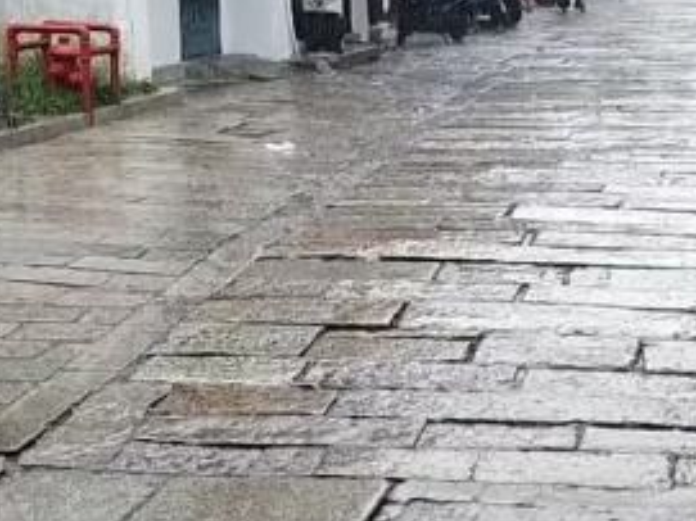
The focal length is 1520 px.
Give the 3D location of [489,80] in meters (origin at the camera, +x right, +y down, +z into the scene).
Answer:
(1.42, -1.81, 15.28)

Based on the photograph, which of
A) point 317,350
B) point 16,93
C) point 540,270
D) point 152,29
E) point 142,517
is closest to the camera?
point 142,517

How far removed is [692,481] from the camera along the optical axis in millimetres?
4173

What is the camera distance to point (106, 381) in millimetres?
5352

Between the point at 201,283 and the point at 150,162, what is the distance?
3.46 metres

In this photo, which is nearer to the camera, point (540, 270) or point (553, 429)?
point (553, 429)

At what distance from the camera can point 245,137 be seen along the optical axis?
36.9ft

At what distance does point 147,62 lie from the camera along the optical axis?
43.8ft

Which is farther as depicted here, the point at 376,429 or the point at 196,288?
the point at 196,288

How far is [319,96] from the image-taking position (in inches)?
547

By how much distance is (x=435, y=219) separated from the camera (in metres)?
7.87

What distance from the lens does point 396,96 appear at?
1401 centimetres

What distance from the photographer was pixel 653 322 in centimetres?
575

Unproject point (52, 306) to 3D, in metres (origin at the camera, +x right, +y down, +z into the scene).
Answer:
(-1.19, 0.19, 6.36)

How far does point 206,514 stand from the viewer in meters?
4.12

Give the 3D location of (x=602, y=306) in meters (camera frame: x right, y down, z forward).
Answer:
(1.01, 0.18, 5.99)

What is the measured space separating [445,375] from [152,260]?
2341 millimetres

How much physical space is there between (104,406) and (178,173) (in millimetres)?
4624

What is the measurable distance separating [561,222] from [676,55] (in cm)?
1080

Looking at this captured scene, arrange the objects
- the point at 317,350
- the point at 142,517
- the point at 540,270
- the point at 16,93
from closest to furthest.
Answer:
1. the point at 142,517
2. the point at 317,350
3. the point at 540,270
4. the point at 16,93

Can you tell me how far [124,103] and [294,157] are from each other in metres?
2.65

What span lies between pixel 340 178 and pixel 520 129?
2.48m

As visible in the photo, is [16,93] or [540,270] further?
[16,93]
